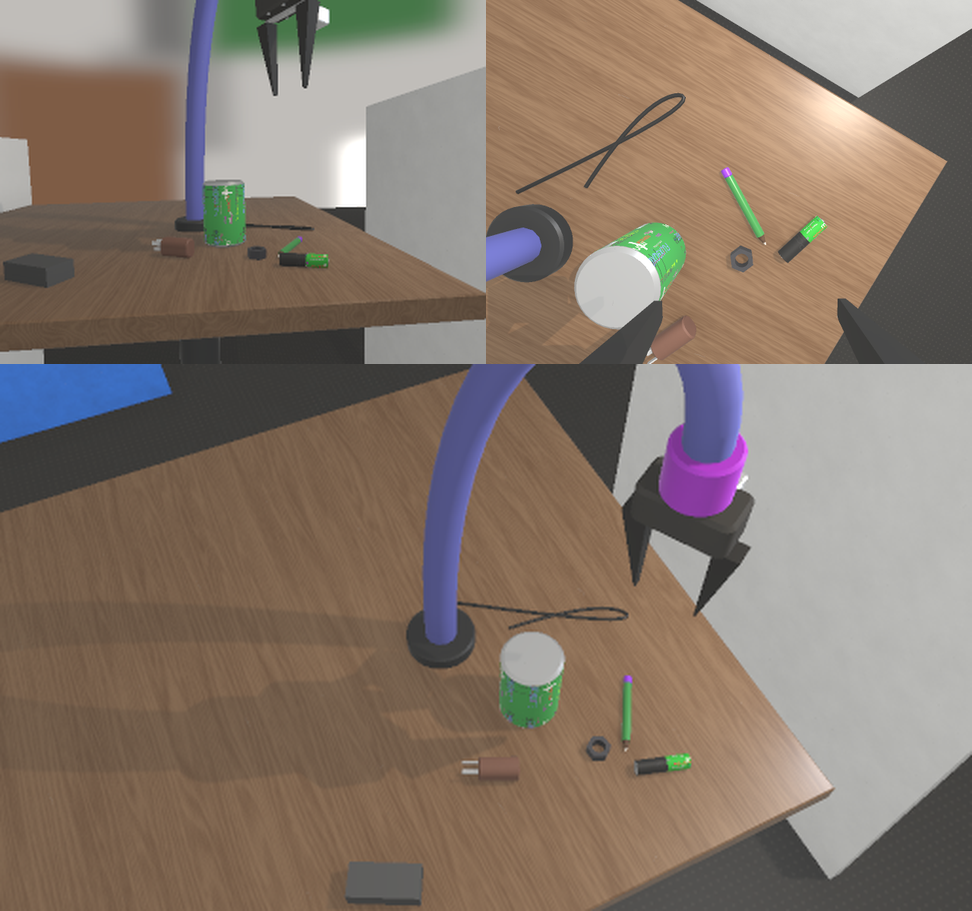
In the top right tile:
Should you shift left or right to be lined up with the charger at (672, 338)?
left
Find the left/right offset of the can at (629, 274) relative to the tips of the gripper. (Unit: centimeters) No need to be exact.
left 10 cm
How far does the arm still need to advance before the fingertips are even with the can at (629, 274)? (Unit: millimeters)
137 mm
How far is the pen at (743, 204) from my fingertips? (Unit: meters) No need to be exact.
0.24 m
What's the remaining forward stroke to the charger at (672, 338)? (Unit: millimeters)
213 mm
